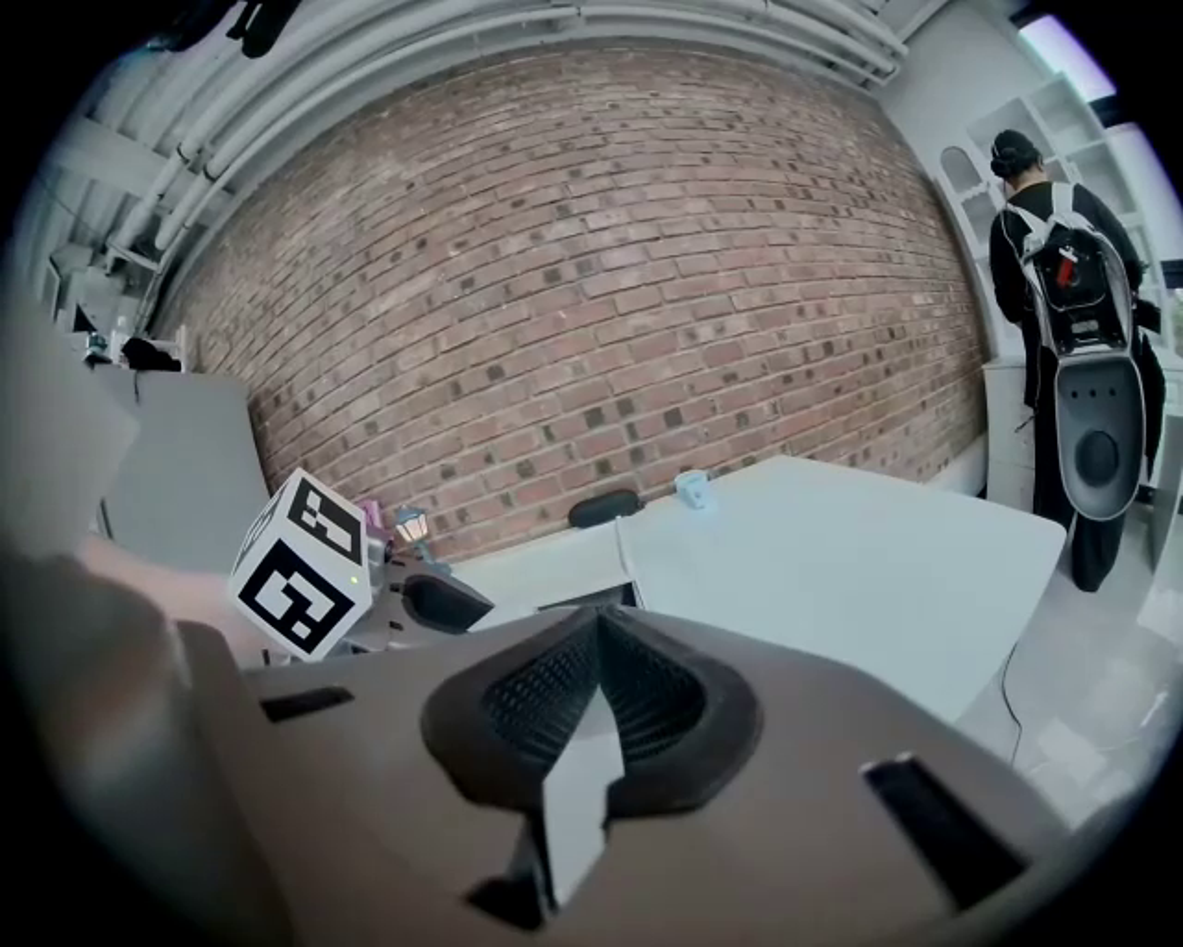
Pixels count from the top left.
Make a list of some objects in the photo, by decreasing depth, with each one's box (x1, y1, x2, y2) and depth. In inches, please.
light blue mug: [675, 470, 715, 510], 21.7 in
small lantern: [396, 507, 451, 573], 21.4 in

